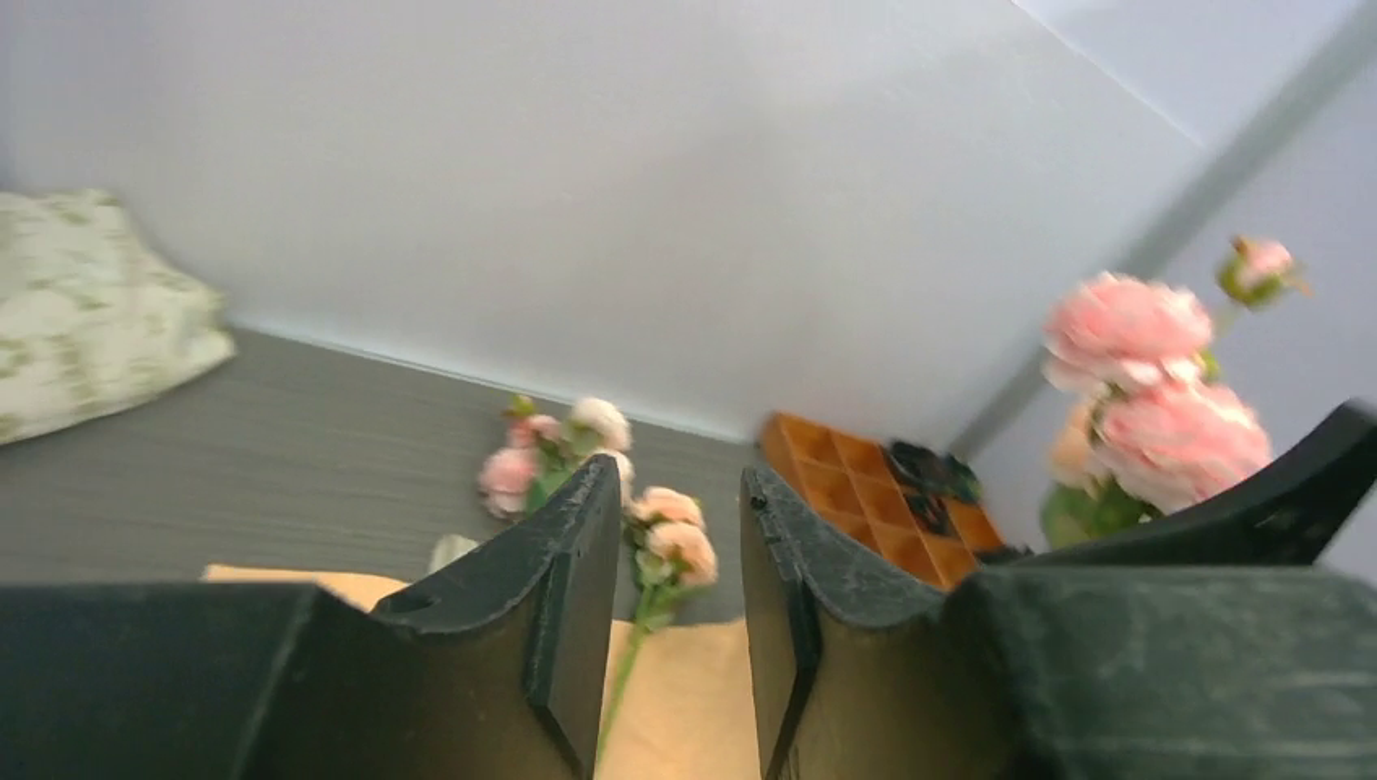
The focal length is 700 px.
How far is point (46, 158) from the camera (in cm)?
56.5
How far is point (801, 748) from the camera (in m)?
0.067
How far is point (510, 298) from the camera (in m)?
0.747
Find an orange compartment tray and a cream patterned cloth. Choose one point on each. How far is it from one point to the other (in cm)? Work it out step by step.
Orange compartment tray: at (828, 463), depth ~ 95.5 cm
Cream patterned cloth: at (112, 333), depth ~ 52.9 cm
Difference in the image plane ~ 64.6 cm
Depth difference = 95.5 - 52.9 = 42.6 cm
Distance = sqrt(difference in the image plane**2 + depth difference**2) = sqrt(64.6**2 + 42.6**2) = 77.4 cm
